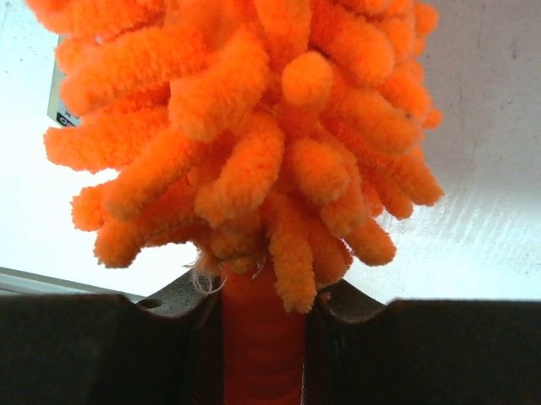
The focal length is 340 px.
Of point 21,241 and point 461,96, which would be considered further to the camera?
point 21,241

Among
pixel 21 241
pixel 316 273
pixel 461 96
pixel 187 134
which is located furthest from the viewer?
pixel 21 241

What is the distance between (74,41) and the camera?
0.066m

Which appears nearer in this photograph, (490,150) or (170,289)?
(170,289)

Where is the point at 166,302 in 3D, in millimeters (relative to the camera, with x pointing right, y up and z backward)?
(-24, -23, -79)

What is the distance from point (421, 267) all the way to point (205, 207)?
5.59 inches

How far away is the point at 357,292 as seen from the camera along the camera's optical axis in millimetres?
88

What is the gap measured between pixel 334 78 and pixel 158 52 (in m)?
0.035

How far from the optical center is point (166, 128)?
66 millimetres

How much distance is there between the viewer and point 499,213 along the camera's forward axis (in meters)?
0.152

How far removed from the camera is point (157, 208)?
69mm

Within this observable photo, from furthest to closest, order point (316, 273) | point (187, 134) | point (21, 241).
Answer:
point (21, 241) → point (316, 273) → point (187, 134)

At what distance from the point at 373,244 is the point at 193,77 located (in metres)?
0.053

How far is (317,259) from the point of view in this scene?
80mm

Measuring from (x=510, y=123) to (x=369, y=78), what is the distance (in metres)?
0.105

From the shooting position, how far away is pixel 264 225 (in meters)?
0.075

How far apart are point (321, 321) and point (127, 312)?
4.4 cm

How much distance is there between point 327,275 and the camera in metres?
0.083

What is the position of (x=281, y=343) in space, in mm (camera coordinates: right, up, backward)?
(3, -38, -91)

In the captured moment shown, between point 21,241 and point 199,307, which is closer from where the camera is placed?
point 199,307

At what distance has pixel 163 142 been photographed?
0.211 feet

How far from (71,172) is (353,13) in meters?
0.181

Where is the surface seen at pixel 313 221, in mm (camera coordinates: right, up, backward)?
(10, -4, -77)
